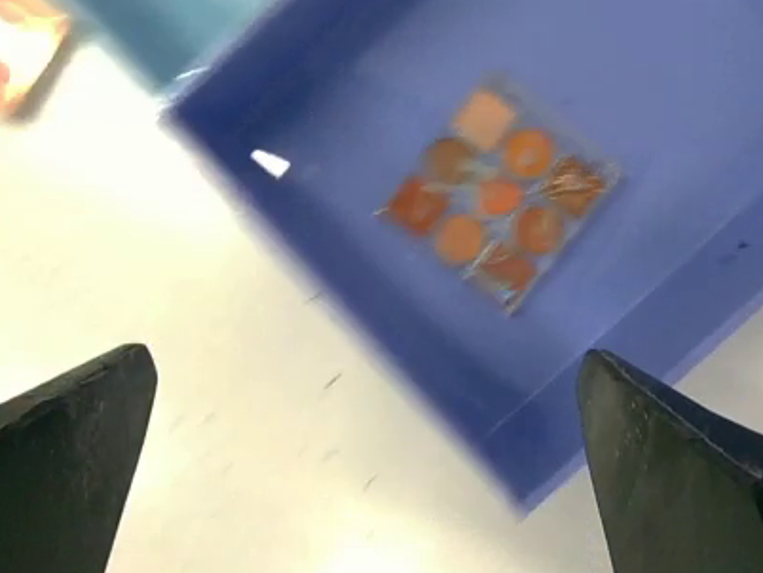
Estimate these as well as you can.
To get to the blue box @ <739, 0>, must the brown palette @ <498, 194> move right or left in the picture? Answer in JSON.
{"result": "right"}

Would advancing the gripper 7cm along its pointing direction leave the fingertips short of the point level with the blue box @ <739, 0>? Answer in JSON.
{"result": true}

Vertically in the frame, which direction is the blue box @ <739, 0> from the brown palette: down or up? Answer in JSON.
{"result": "up"}

